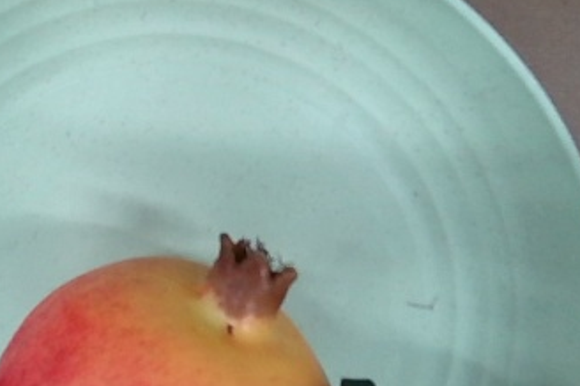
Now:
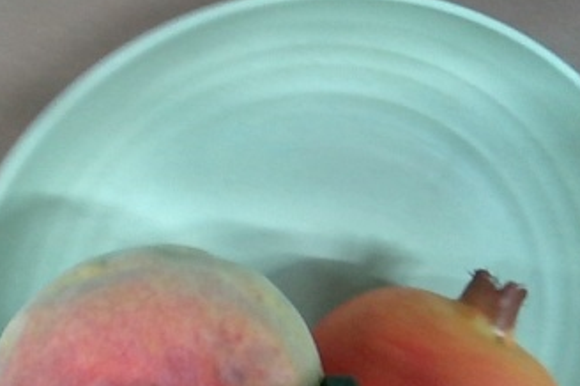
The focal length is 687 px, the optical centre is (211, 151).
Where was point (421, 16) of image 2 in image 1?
out of view
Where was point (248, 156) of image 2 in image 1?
[87, 106]
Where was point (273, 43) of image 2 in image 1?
out of view
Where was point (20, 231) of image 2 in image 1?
out of view
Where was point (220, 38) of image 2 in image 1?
out of view
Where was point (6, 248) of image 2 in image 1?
out of view
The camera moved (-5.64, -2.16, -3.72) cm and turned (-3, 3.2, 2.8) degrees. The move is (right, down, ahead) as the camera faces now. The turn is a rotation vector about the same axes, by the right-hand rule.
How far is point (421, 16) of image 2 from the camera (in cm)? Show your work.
In image 1: out of view, so can't triangulate
Depth by eye ~ 19.9 cm
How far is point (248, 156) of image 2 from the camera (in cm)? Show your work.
In image 1: (87, 106)
Lens distortion: small
Without the rotation = (87, 106) rotated by (3, -3.2, -2.8) degrees = (43, 76)
Shift in x = 43 - 248 = -205 px
Pixels from centre = 43 - 211 = -168 px
Depth = (focal length * move right - pixels from centre * move ahead) / shift = (687 * (-5.64) - (-168) * (-3.72)) / (-205) = (-3874.68 - 624.96) / (-205) = -4499.64 / (-205) = 21.9 cm
